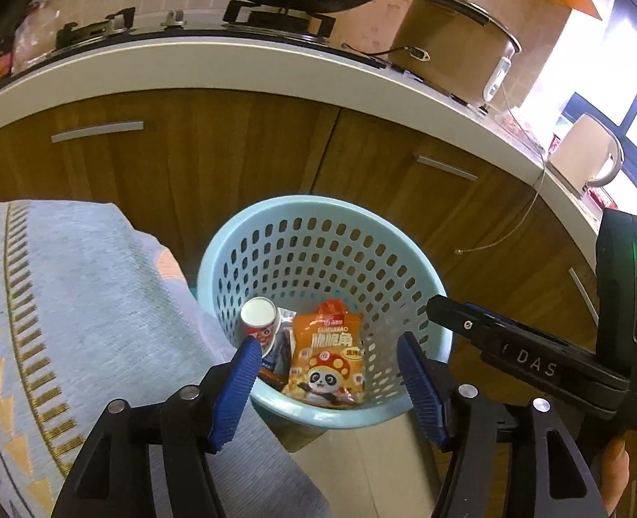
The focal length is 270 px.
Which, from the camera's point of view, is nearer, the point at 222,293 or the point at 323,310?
the point at 222,293

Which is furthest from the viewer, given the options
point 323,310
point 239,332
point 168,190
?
point 323,310

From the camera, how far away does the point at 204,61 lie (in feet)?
0.62

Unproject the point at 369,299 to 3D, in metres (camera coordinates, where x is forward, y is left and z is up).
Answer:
(0.403, -0.078, -0.062)

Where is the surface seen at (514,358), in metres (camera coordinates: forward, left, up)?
(0.091, -0.089, -0.044)

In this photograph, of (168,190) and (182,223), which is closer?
(168,190)

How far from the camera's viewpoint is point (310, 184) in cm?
36.8

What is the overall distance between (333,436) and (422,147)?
2.747 ft

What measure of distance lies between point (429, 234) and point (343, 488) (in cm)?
80.0

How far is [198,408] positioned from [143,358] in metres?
0.08

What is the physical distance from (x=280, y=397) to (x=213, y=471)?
84mm

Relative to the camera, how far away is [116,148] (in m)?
0.24

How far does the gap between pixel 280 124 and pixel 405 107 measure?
0.15 m

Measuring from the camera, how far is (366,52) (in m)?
0.60

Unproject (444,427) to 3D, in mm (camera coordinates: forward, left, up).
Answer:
(59, -36, -48)

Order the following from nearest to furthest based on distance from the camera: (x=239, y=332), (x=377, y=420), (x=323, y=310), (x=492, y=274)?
(x=377, y=420) → (x=239, y=332) → (x=323, y=310) → (x=492, y=274)

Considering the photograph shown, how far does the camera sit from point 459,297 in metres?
0.64

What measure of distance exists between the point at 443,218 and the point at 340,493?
2.785 ft

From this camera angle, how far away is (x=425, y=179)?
39.7cm

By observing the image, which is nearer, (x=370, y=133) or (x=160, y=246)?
(x=160, y=246)

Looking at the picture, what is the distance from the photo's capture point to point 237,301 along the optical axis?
0.34 meters

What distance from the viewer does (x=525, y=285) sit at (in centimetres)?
45.2

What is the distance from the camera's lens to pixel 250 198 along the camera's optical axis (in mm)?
364
